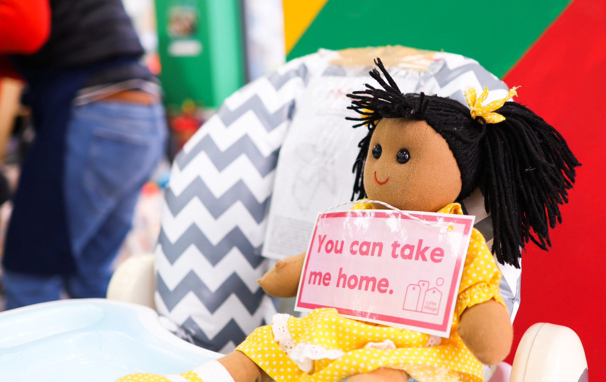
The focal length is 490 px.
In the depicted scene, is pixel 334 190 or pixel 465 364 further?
pixel 334 190

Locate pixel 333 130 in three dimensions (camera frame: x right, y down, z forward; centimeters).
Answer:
(4, -8, 67)

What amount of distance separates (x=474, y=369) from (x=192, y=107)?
2.41 metres

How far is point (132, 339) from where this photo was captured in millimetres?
628

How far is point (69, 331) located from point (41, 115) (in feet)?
1.95

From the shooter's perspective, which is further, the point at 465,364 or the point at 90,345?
the point at 90,345

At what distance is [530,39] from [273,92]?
37 cm

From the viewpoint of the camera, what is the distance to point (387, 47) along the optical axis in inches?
27.4

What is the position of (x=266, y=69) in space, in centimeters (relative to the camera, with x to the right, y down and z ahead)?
(-20, -65, 266)

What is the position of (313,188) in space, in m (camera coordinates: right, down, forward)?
(0.01, 0.00, 0.67)

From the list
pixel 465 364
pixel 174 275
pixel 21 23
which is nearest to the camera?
pixel 465 364

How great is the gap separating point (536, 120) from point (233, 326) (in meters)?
0.49

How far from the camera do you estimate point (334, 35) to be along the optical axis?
2.89ft

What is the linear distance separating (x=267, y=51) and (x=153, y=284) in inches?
81.9

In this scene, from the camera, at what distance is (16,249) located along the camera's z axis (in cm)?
104

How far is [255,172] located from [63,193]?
21.4 inches

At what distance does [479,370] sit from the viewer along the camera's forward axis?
47cm

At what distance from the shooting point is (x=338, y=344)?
450mm

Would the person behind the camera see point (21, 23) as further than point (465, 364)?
Yes

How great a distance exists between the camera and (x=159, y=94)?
122cm

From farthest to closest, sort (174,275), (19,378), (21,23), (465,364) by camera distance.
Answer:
(21,23), (174,275), (19,378), (465,364)

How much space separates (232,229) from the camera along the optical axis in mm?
713

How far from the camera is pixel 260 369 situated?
1.61 feet
